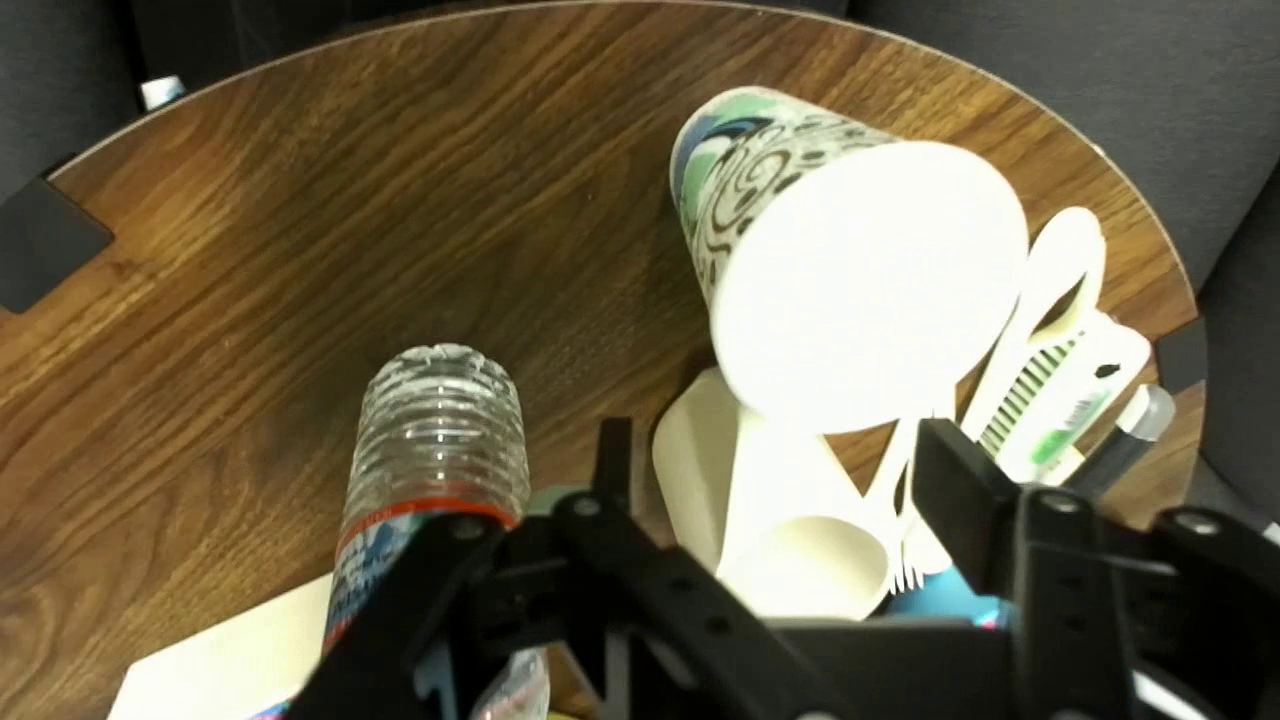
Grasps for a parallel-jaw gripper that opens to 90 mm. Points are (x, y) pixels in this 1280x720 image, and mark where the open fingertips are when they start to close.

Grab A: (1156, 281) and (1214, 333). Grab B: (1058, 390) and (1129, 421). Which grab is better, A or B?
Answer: B

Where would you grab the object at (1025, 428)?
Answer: [[1024, 472], [1153, 345]]

